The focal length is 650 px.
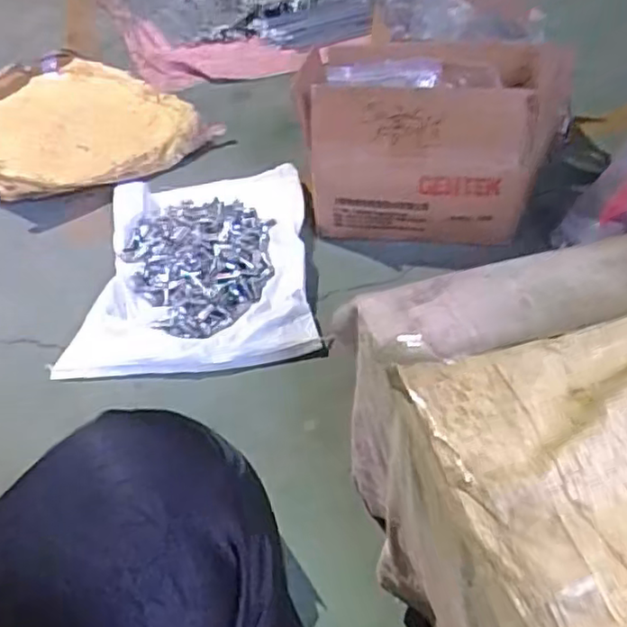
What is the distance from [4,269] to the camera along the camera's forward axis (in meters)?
1.247

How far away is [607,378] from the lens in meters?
0.431

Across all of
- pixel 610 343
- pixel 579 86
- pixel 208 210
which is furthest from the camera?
pixel 579 86

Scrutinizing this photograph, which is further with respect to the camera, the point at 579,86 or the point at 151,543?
the point at 579,86

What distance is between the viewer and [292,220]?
1.222 metres

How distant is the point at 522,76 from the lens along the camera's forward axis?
1.200 meters

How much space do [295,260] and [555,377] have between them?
2.309 ft

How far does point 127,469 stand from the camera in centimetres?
29.0

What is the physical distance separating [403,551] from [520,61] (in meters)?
0.946

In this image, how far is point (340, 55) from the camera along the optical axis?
1319mm

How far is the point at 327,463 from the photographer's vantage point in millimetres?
797

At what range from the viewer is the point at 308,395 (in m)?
0.893

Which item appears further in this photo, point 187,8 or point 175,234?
point 187,8

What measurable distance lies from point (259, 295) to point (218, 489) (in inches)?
30.54

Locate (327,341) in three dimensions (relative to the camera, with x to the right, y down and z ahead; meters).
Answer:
(0.020, 0.041, 0.954)

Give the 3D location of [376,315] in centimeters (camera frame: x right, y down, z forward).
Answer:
(5.3, 0.2, 56.0)

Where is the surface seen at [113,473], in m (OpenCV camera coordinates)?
(-0.088, 0.070, 0.288)

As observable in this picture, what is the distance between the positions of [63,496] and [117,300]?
83.0cm

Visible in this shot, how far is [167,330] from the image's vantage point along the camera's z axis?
99.7 centimetres

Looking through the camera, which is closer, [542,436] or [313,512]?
[542,436]

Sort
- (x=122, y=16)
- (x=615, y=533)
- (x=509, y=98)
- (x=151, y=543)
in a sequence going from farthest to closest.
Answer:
(x=122, y=16) → (x=509, y=98) → (x=615, y=533) → (x=151, y=543)

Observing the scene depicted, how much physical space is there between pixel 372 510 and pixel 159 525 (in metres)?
0.459

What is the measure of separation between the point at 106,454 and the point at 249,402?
1.987 feet
